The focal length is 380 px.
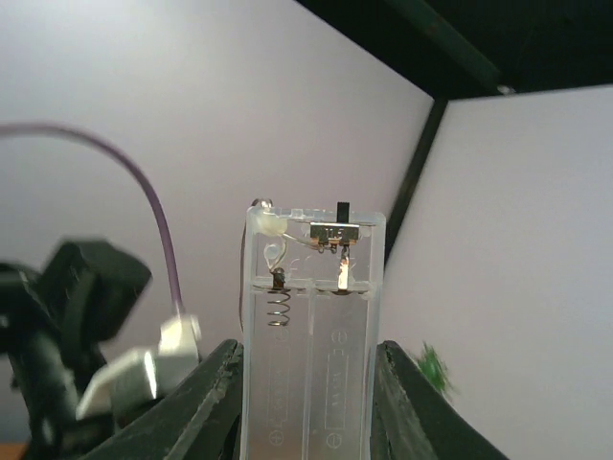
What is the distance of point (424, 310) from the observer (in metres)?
0.823

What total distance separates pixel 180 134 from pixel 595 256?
728 millimetres

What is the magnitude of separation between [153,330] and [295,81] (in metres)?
0.580

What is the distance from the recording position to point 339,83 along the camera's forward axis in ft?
2.671

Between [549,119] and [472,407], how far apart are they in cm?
56.1

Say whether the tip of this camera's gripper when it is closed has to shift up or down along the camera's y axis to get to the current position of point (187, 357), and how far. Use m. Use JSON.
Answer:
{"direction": "down", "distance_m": 0.049}

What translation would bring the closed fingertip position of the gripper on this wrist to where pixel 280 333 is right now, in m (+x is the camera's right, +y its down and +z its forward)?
(-0.008, -0.008, -0.008)

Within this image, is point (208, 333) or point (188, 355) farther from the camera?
point (208, 333)

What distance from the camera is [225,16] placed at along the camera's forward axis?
67.8 centimetres

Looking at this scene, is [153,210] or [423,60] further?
[423,60]

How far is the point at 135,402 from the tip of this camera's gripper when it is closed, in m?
0.177

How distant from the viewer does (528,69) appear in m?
3.001

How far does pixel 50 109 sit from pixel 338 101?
54.0 centimetres

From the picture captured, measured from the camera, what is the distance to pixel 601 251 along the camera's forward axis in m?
0.580

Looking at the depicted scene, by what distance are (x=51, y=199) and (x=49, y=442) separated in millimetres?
515

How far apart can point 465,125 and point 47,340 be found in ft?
2.910

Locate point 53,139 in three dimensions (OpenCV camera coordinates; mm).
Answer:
(-409, -143, 600)

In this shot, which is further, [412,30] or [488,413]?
[412,30]

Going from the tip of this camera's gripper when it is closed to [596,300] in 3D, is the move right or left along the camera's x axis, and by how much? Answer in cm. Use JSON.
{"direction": "right", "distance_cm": 44.3}

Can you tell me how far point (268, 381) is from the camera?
0.087 m

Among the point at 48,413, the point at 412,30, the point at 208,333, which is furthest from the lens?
the point at 412,30

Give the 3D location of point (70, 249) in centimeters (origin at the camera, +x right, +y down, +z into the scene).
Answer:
(-18.0, 1.6, 28.3)

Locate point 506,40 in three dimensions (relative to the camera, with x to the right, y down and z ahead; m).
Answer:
(1.545, -1.446, 2.861)

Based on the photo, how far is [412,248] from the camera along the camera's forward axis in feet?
2.966

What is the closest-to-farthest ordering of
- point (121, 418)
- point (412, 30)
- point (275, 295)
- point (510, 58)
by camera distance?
point (275, 295) < point (121, 418) < point (412, 30) < point (510, 58)

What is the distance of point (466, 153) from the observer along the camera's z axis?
2.789ft

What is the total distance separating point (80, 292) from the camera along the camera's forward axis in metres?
0.268
